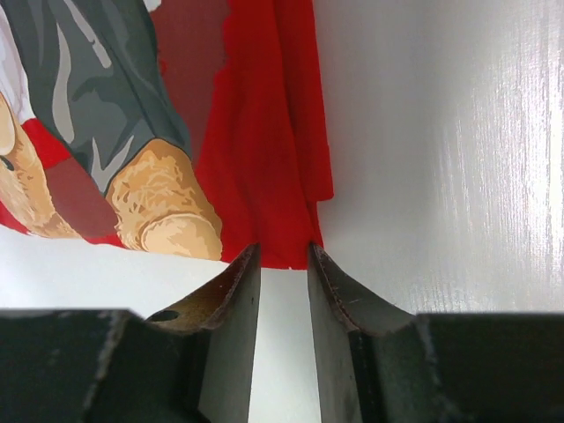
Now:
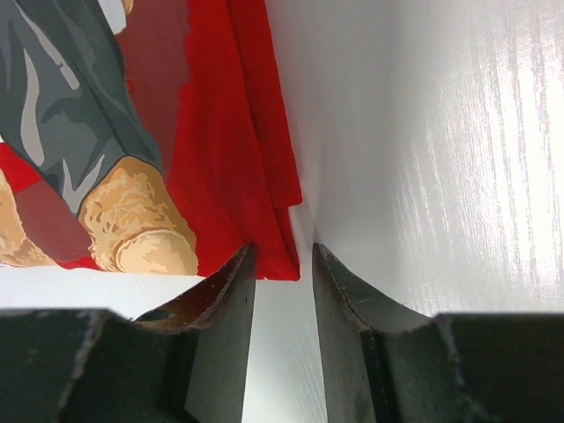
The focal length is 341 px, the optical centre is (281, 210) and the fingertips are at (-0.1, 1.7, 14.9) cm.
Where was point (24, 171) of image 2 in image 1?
[54, 147]
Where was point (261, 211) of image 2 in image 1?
[289, 202]
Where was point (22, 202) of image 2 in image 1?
[52, 177]
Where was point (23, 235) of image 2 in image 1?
[52, 209]
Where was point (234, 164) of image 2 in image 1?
[265, 153]
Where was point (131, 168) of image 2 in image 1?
[160, 151]
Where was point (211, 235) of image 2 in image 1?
[237, 223]
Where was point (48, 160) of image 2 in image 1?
[77, 138]
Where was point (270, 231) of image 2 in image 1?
[298, 222]
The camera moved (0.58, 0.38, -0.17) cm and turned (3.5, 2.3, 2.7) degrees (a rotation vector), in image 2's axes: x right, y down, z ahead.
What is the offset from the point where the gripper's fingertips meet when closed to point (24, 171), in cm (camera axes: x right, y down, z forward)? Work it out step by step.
In image 1: (54, 147)
Lens distortion: small
With the camera's turn undone = (54, 147) rotated by (-3.5, -2.3, -2.7) degrees = (33, 178)
Parallax in x = 33 - 24 = 9 px, too small to triangulate
Estimated depth ≈ 15.5 cm
Right of the camera ≈ -11.9 cm
Down from the camera ≈ -1.8 cm
From the fingertips = (right, down, depth) - fingertips = (-11.9, -1.8, 15.5) - (-0.1, 1.7, 14.9) = (-11.8, -3.5, 0.6) cm
Is that point where the fingertips would close? no
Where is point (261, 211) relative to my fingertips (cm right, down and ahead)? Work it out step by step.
In image 1: (289, 202)
Lens distortion: small
With the camera's turn undone = (289, 202) rotated by (-3.5, -2.3, -2.7) degrees = (275, 223)
Parallax in x = 275 - 261 = 14 px
Pixels from centre = 275 - 281 = -6 px
Depth = (focal length * move right - pixels from centre * move ahead) / parallax = (341 * 0.58 - (-6) * (-0.17)) / 14 = (197.78 - 1.02) / 14 = 196.76 / 14 = 14.1 cm
Right of the camera = (x - centre x) * depth / focal length = (261 - 281) * 14.1 / 341 = -0.8 cm
Down from the camera = (y - centre y) * depth / focal length = (211 - 210) * 14.1 / 341 = 0.0 cm
From the fingertips = (right, down, depth) - fingertips = (-0.8, 0.0, 14.1) - (-0.1, 1.7, 14.9) = (-0.7, -1.7, -0.8) cm
Is that point where the fingertips would close? maybe
